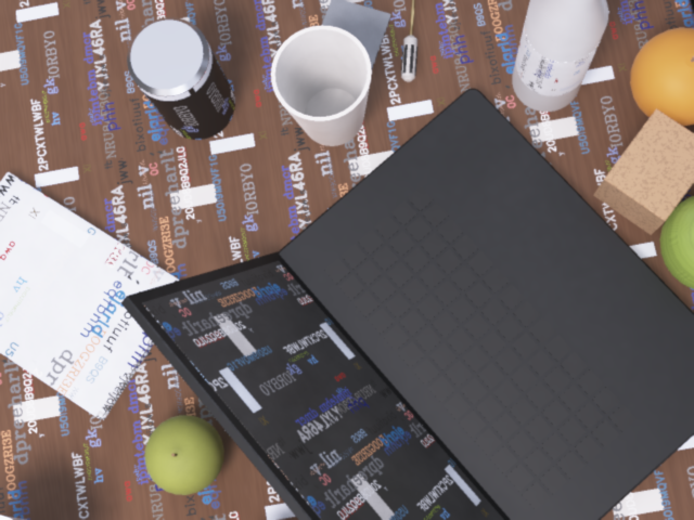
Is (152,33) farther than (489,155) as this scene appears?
No

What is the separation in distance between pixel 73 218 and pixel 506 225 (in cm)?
37.9

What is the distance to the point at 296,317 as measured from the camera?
81.7 centimetres

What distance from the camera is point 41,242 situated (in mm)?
893

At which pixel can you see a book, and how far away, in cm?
(68,299), 88.1 cm

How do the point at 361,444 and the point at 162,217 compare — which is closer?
the point at 361,444

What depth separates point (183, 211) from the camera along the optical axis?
0.90 meters

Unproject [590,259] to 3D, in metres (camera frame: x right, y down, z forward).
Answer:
(0.205, 0.000, 0.854)

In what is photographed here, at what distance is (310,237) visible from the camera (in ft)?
2.87

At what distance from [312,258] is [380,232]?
0.203 feet

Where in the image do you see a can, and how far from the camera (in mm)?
[181,78], 793 mm

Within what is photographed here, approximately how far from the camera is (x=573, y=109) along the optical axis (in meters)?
0.89

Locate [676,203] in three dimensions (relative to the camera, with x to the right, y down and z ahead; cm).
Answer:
(26.4, -4.6, 81.5)

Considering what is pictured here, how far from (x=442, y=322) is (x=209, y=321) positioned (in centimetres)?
21.6

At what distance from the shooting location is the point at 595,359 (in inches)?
32.99

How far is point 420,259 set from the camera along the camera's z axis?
86.3 centimetres

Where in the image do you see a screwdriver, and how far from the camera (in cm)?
(410, 51), 89.9 cm

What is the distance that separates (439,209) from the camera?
2.855 feet

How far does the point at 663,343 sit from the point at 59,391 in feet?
1.67

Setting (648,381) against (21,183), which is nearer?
(648,381)

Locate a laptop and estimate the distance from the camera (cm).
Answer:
(441, 342), 85.0 cm
